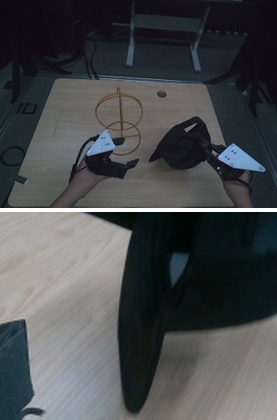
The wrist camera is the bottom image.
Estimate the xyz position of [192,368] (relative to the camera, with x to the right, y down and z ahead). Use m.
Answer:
(0.057, 0.056, 0.354)

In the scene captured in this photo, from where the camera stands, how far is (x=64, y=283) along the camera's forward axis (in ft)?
1.439

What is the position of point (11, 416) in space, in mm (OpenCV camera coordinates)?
(-33, 26, 83)

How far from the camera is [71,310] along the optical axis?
1.310 feet

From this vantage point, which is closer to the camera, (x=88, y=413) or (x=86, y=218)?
(x=88, y=413)

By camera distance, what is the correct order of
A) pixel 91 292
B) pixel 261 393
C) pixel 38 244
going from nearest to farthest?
1. pixel 261 393
2. pixel 91 292
3. pixel 38 244

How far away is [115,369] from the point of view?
1.113ft

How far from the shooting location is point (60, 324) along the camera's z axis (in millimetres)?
380

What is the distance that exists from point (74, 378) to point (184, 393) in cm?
11.1

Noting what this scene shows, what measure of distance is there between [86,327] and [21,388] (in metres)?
0.294

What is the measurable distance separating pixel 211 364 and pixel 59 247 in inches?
11.67

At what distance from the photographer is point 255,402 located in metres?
0.330

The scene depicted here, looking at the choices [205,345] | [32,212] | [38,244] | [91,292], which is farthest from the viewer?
[32,212]

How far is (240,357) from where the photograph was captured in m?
0.378

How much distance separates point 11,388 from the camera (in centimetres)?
8.2

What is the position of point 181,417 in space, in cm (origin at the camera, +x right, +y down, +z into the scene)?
(4.0, 9.6, 30.5)

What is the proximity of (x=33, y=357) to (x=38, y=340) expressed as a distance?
2.4cm

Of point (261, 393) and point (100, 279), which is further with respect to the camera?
point (100, 279)

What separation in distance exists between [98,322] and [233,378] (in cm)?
16.6

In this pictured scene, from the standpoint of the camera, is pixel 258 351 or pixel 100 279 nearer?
pixel 258 351

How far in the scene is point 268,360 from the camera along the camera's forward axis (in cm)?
38.0

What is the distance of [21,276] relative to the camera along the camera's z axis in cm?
43.9

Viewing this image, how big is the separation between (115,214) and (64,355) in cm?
139.6
